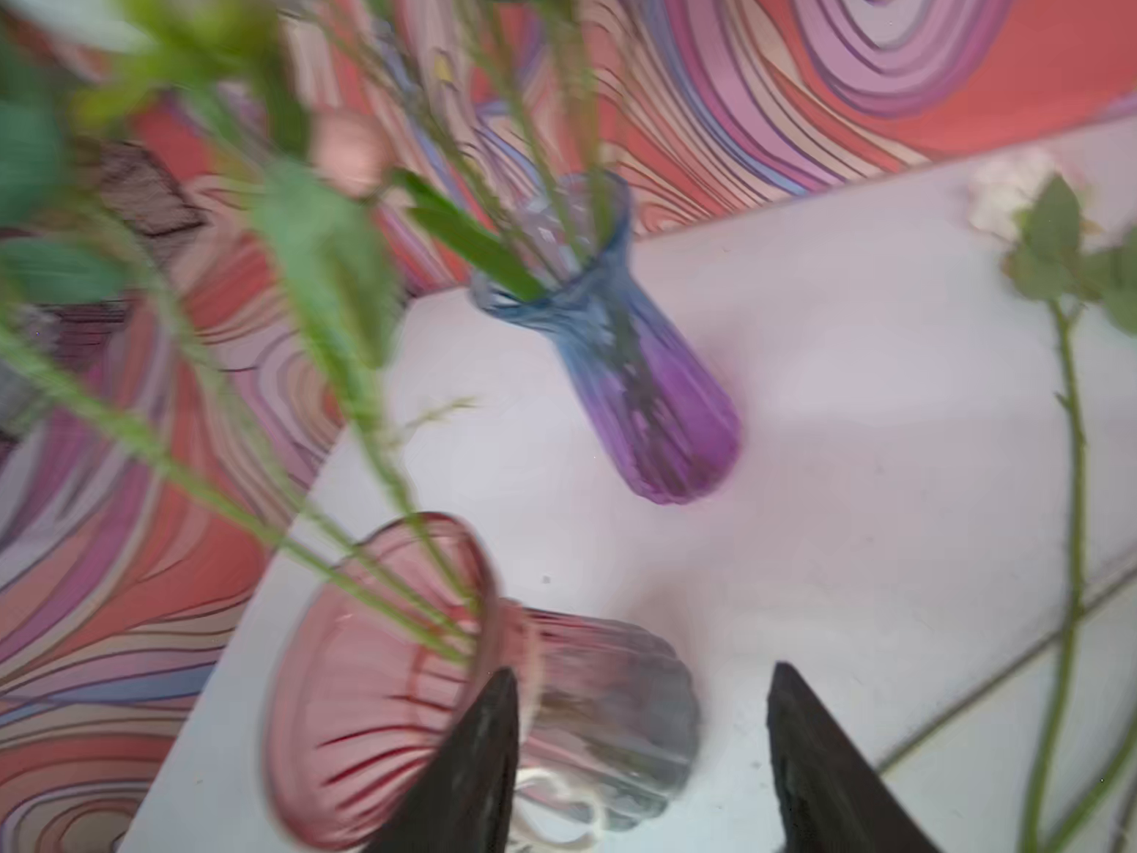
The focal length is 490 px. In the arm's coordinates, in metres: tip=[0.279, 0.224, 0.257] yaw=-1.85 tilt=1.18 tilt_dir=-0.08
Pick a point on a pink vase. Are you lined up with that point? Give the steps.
Pink vase: pixel (372, 698)
Where the gripper would land if lowered straight down: (823, 774)
Gap right in the picture ≈ -0.142 m
Gap up in the picture ≈ 0.020 m
Picture right, in the arm's axes = (cos(yaw), sin(yaw)) = (cos(-1.85), sin(-1.85)) = (-0.276, -0.961)
Picture up, in the arm's axes = (-sin(yaw), cos(yaw)) = (0.961, -0.276)
Move = gap right * picture right + gap up * picture up = -0.142 * (-0.276, -0.961) + 0.020 * (0.961, -0.276) = (0.058, 0.131) m
Goal = tip + move = (0.279, 0.224) + (0.058, 0.131) = (0.337, 0.355) m
Length of the move = sqrt(0.058^2 + 0.131^2) = 0.143 m
Lined up (within 0.02 m)? 0.143 >= 0.02, so no
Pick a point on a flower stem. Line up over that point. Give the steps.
Flower stem: pixel (1070, 399)
Where the gripper would land if lowered straight down: (823, 774)
Gap right in the picture ≈ 0.197 m
Gap up in the picture ≈ 0.178 m
Picture right, in the arm's axes = (cos(yaw), sin(yaw)) = (cos(-1.85), sin(-1.85)) = (-0.276, -0.961)
Picture up, in the arm's axes = (-sin(yaw), cos(yaw)) = (0.961, -0.276)
Move = gap right * picture right + gap up * picture up = 0.197 * (-0.276, -0.961) + 0.178 * (0.961, -0.276) = (0.117, -0.238) m
Goal = tip + move = (0.279, 0.224) + (0.117, -0.238) = (0.396, -0.014) m
Length of the move = sqrt(0.117^2 + (-0.238)^2) = 0.265 m
Already lined up (within 0.02 m)? 0.265 >= 0.02, so no
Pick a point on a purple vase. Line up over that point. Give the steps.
Purple vase: pixel (660, 411)
Where the gripper would land if lowered straight down: (823, 774)
Gap right in the picture ≈ -0.045 m
Gap up in the picture ≈ 0.180 m
Picture right, in the arm's axes = (cos(yaw), sin(yaw)) = (cos(-1.85), sin(-1.85)) = (-0.276, -0.961)
Picture up, in the arm's axes = (-sin(yaw), cos(yaw)) = (0.961, -0.276)
Move = gap right * picture right + gap up * picture up = -0.045 * (-0.276, -0.961) + 0.180 * (0.961, -0.276) = (0.185, -0.006) m
Goal = tip + move = (0.279, 0.224) + (0.185, -0.006) = (0.464, 0.218) m
Length of the move = sqrt(0.185^2 + (-0.006)^2) = 0.185 m
Already lined up (within 0.02 m)? 0.185 >= 0.02, so no
